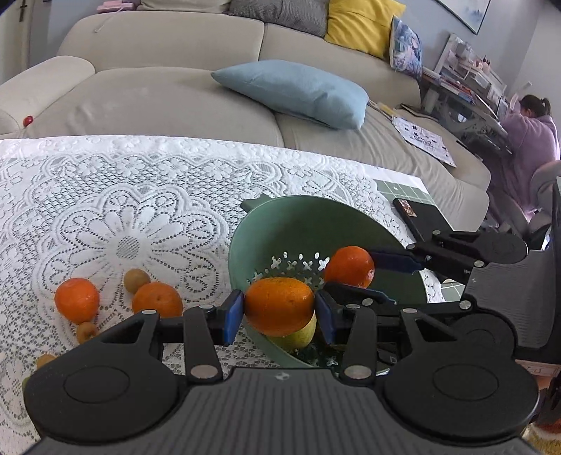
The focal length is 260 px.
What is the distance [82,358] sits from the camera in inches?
2.04

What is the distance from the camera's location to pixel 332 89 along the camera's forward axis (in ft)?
2.081

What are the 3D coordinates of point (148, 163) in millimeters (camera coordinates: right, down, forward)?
(-218, -115, 380)

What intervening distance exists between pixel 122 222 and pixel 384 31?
148.3 centimetres

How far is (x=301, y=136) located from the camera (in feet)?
2.078

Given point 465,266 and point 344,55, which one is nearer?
point 465,266

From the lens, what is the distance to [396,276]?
0.270m

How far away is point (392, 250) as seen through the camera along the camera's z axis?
0.193m

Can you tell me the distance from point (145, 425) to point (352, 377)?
0.166 feet

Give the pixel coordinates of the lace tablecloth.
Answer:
(122,196)

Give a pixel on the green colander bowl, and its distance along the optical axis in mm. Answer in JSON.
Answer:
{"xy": [308, 224], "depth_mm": 299}

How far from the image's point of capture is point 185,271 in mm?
270

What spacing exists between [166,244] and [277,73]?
0.596 metres

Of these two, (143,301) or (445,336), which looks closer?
(445,336)

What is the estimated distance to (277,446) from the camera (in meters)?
0.038

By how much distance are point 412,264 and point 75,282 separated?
0.287 metres

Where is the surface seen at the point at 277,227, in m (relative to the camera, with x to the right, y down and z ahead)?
(-0.004, -0.007, 0.281)

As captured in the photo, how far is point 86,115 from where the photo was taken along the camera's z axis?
0.444 metres
